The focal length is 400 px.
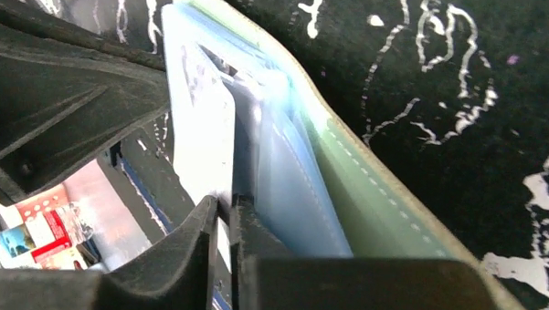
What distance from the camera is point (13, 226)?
54.9 cm

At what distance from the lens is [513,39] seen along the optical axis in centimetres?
7.7

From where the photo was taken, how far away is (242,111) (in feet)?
0.38

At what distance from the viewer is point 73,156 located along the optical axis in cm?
16.1

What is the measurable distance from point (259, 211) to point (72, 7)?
0.763 feet

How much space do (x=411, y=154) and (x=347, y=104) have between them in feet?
0.07

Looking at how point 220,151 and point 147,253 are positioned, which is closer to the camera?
point 147,253

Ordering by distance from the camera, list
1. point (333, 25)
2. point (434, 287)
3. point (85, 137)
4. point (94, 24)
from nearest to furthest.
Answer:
point (434, 287) < point (333, 25) < point (85, 137) < point (94, 24)

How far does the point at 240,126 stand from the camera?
11.9 cm

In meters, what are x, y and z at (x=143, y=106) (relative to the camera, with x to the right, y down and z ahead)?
(-0.056, -0.021, 0.167)

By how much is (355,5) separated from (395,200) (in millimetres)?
49

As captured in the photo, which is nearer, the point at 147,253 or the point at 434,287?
the point at 434,287

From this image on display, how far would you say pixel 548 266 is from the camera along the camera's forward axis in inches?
3.45

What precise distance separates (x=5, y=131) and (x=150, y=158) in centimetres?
12.5

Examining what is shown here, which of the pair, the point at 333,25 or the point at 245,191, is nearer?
the point at 333,25

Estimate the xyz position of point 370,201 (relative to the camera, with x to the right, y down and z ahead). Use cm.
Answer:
(2.4, 1.2, 10.0)

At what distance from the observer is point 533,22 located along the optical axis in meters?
0.07

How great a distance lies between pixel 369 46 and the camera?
3.98 inches

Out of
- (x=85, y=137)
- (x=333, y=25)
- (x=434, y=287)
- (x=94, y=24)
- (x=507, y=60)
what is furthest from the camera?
(x=94, y=24)

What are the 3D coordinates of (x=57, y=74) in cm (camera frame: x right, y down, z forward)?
(-8.1, -3.0, 14.1)

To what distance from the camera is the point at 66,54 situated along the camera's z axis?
137mm

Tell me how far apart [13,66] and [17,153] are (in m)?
0.04

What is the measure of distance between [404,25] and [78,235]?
0.59 m
